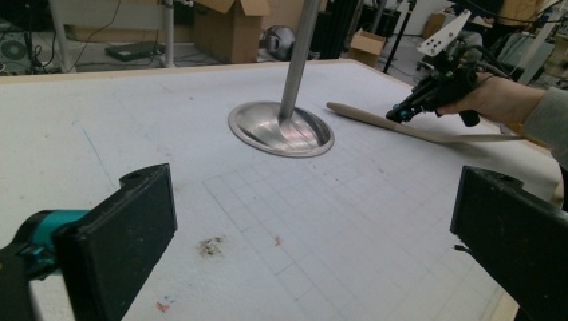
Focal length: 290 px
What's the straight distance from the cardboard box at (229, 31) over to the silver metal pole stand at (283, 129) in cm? 198.0 cm.
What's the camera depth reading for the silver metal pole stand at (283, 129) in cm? 39.4 cm.
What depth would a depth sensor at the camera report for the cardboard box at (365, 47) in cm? 255.7 cm.
